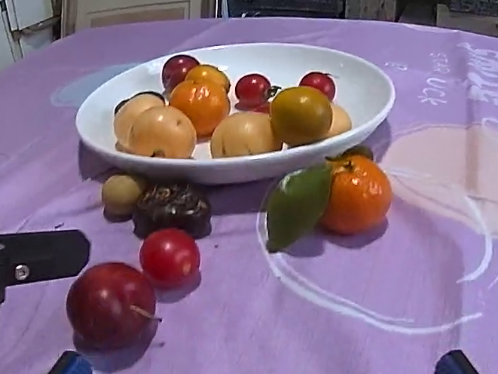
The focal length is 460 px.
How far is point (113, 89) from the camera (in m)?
0.399
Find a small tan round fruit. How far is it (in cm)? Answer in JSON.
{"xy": [162, 133], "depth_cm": 29.0}
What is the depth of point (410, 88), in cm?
44.0
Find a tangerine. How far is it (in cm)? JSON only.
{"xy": [358, 201], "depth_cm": 24.0}
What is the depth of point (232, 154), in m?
0.277
